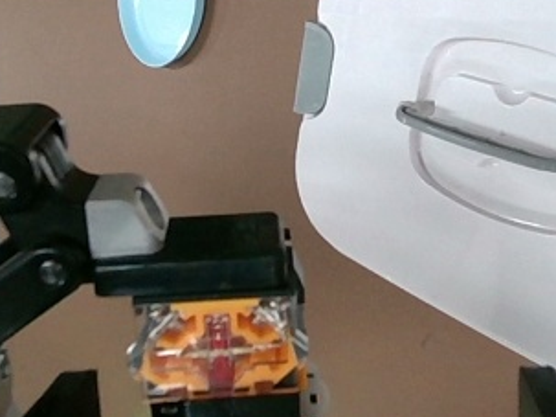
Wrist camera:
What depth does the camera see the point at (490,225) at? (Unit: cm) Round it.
40 cm

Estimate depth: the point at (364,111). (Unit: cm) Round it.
46 cm

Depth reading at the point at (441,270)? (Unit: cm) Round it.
43 cm

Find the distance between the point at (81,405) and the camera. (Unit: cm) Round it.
15 cm

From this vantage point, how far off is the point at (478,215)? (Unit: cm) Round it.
40 cm

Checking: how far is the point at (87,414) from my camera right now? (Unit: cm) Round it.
15 cm

